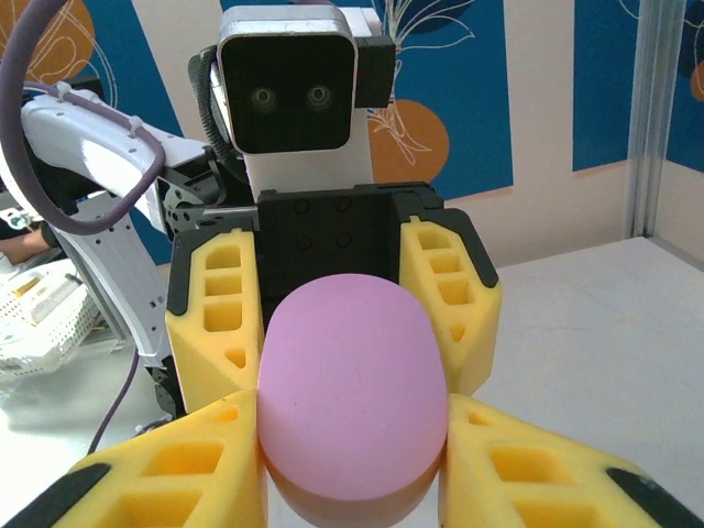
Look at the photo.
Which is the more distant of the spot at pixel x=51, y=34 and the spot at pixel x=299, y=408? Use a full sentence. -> When the spot at pixel x=51, y=34 and the spot at pixel x=299, y=408 are compared by camera distance, the farther is the spot at pixel x=51, y=34.
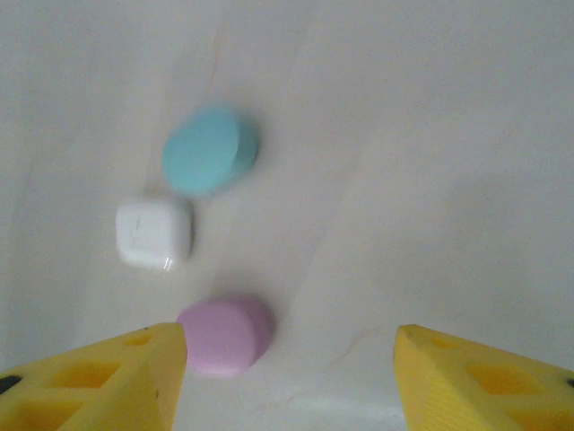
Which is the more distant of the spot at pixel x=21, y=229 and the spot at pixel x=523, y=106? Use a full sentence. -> When the spot at pixel x=21, y=229 and the spot at pixel x=523, y=106 are compared by camera distance, the farther is the spot at pixel x=21, y=229.
